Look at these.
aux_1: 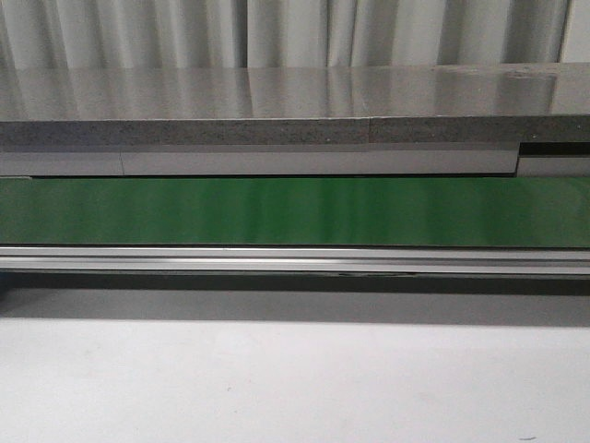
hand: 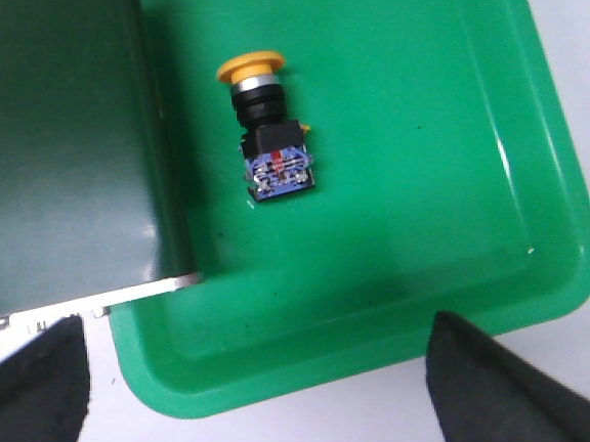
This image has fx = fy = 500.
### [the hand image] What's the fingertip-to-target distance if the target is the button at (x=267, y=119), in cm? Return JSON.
{"estimate_cm": 17.3}

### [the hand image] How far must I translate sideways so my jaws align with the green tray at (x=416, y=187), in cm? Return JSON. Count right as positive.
{"right_cm": 8.8}

